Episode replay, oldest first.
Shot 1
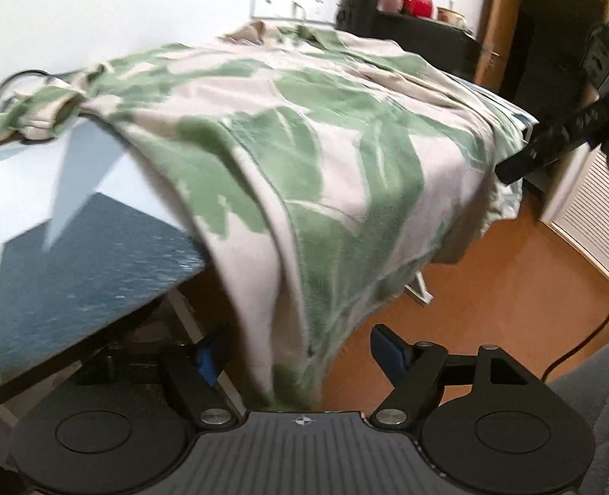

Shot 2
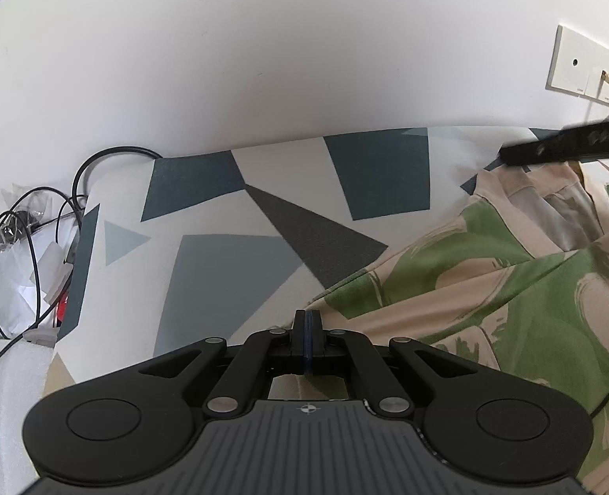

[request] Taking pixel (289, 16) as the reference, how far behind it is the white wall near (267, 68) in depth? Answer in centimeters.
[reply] 3.3 cm
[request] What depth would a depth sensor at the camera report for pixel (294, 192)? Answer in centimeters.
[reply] 21.5 cm
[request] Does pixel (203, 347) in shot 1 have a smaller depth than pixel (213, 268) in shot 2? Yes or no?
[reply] yes
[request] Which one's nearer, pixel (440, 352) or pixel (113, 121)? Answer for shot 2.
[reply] pixel (440, 352)
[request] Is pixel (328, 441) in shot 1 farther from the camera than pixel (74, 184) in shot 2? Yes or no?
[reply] no
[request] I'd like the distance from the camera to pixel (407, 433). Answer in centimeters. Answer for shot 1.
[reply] 5.3 cm
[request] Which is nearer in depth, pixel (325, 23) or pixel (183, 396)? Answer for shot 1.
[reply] pixel (183, 396)
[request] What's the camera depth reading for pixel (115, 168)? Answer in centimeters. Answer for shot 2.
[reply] 25.5 cm
